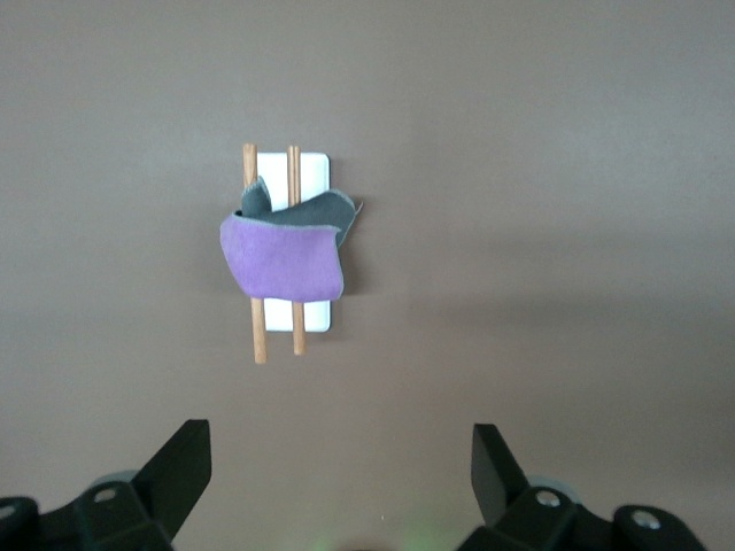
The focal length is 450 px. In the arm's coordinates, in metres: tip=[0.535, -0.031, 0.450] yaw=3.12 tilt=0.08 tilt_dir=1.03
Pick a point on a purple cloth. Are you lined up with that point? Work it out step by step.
Purple cloth: at (289, 263)
Spot straight below the gripper: (376, 274)
Error right in the picture ≈ -0.092 m
Error up in the picture ≈ 0.031 m
Picture right, in the arm's axes = (cos(yaw), sin(yaw)) = (cos(3.12), sin(3.12)) = (-1.000, 0.022)
Picture up, in the arm's axes = (-sin(yaw), cos(yaw)) = (-0.022, -1.000)
Move = error right × picture right + error up × picture up = -0.092 × (-1.000, 0.022) + 0.031 × (-0.022, -1.000) = (0.091, -0.033) m
Goal = tip + move = (0.535, -0.031) + (0.091, -0.033) = (0.626, -0.064) m
Length of the move = √(0.091² + (-0.033)²) = 0.097 m
Lined up (within 0.02 m)? 0.097 ≥ 0.02, so no
